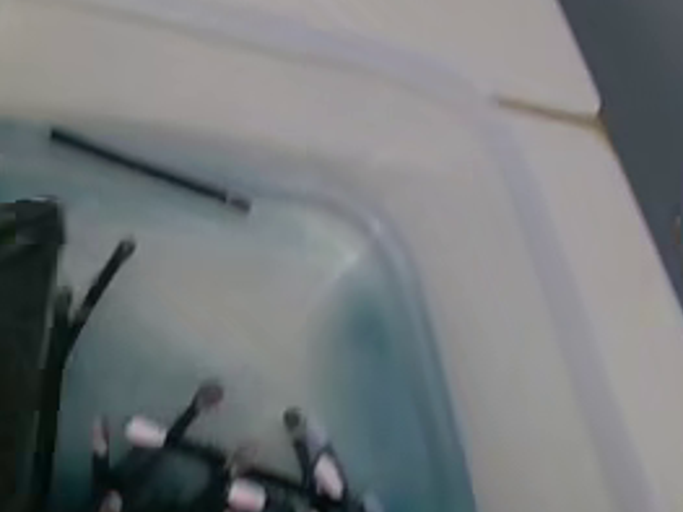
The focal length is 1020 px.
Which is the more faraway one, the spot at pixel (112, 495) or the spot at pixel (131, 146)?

spot at pixel (131, 146)

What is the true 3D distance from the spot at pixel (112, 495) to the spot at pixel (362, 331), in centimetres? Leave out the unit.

8

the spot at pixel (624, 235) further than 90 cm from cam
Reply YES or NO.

NO

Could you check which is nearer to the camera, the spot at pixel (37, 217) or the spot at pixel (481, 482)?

spot at pixel (37, 217)

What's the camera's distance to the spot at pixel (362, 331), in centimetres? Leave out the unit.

27

